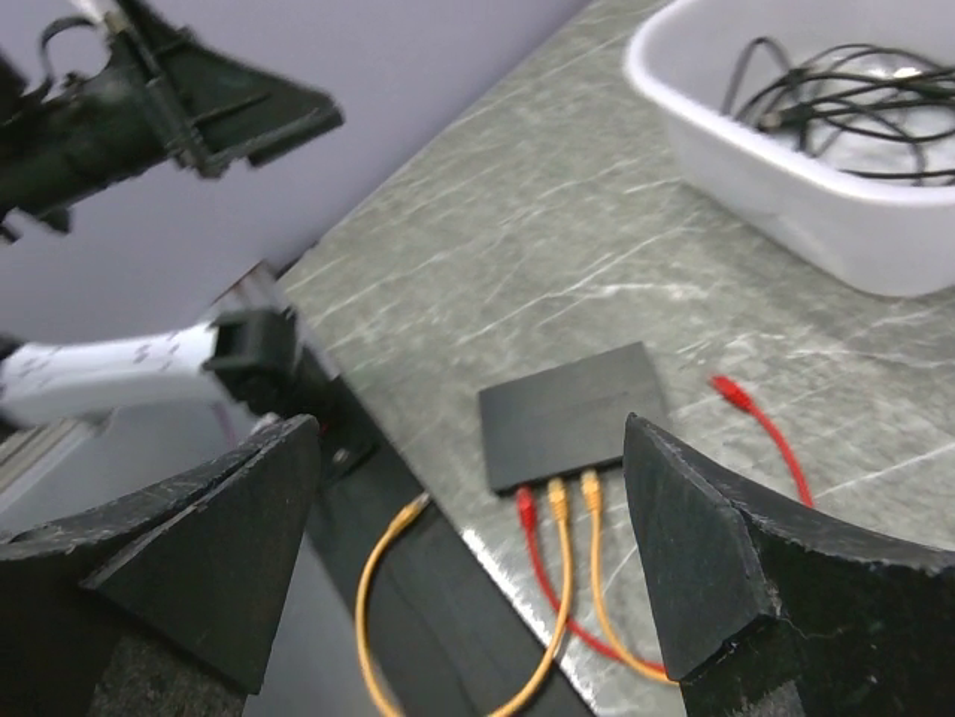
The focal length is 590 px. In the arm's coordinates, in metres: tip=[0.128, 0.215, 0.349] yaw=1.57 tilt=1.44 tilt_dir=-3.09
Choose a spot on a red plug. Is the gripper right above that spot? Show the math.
Red plug: pixel (724, 384)
Going straight down, the gripper lands at: (673, 617)
Error right in the image: about 0.069 m
Error up in the image: about 0.174 m
Image right, in the arm's axes = (cos(yaw), sin(yaw)) = (cos(1.57), sin(1.57)) = (0.001, 1.000)
Image up, in the arm's axes = (-sin(yaw), cos(yaw)) = (-1.000, 0.001)
Move = error right * image right + error up * image up = 0.069 * (0.001, 1.000) + 0.174 * (-1.000, 0.001) = (-0.174, 0.069) m
New position = tip + move = (0.128, 0.215) + (-0.174, 0.069) = (-0.046, 0.284) m
Distance to move = sqrt((-0.174)^2 + 0.069^2) = 0.187 m
Lined up (within 0.02 m)? 0.187 >= 0.02, so no
